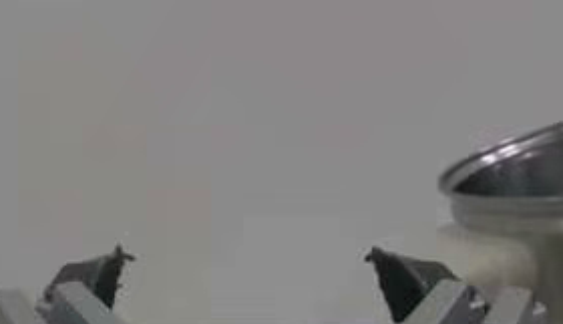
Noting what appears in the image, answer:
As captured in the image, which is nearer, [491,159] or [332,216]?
[491,159]

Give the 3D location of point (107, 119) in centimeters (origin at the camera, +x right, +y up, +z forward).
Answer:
(-18.6, 4.5, 69.0)

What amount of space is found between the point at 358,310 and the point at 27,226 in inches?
14.50

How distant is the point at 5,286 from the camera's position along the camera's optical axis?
0.705m

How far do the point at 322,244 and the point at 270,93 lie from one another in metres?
0.170

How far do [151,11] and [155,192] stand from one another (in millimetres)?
192

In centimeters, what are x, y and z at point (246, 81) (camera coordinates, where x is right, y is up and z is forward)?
(-3.9, 8.5, 69.6)

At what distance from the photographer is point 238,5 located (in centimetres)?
68.4

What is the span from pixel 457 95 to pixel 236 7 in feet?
0.818

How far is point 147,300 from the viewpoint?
0.718 meters

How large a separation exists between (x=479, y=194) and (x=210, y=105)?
316 millimetres

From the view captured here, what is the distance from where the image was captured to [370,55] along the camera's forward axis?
0.700m

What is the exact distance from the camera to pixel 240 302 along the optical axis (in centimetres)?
72.5

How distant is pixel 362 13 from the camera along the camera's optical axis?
2.277 ft

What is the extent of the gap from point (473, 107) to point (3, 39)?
1.647ft

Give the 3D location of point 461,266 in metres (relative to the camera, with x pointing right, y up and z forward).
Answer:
(0.092, -0.053, 0.360)

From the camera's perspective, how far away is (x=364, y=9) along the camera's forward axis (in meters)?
0.694

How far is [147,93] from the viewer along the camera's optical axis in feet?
2.263

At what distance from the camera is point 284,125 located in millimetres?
705

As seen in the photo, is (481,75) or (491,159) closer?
(491,159)
